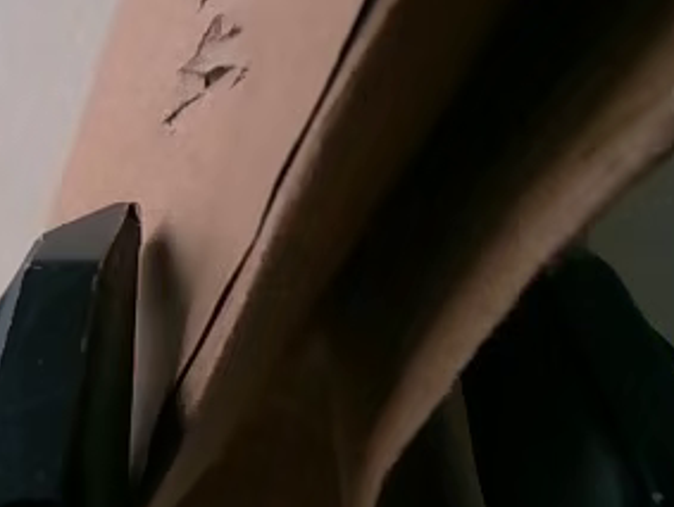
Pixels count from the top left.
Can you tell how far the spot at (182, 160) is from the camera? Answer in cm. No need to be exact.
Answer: ~9 cm.
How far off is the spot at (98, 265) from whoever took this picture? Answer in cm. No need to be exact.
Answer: ~7 cm.
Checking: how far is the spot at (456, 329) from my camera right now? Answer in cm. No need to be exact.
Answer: ~7 cm.
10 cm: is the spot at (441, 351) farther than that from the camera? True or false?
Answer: False.
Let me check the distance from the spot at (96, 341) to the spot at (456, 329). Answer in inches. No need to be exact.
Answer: ~1 in.
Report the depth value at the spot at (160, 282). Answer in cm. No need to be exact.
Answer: ~9 cm.
